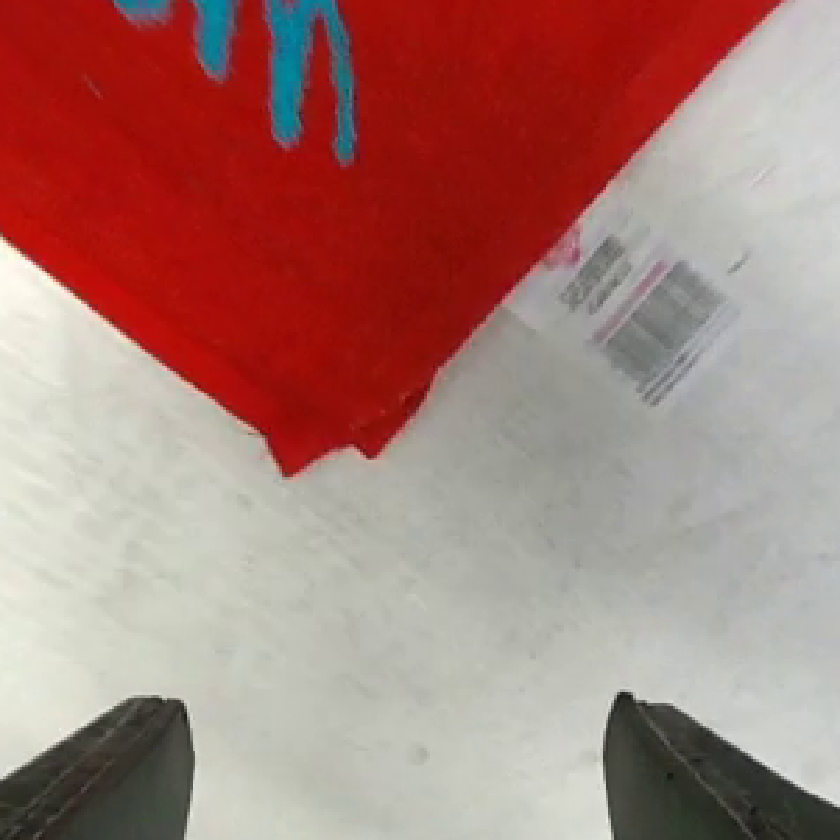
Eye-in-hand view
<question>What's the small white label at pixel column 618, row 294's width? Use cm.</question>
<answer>2.5 centimetres</answer>
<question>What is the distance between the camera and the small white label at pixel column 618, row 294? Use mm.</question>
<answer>210 millimetres</answer>
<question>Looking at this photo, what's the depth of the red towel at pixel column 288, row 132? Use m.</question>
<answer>0.191 metres</answer>
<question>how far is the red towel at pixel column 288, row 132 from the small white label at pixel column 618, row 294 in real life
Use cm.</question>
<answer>6.8 centimetres</answer>
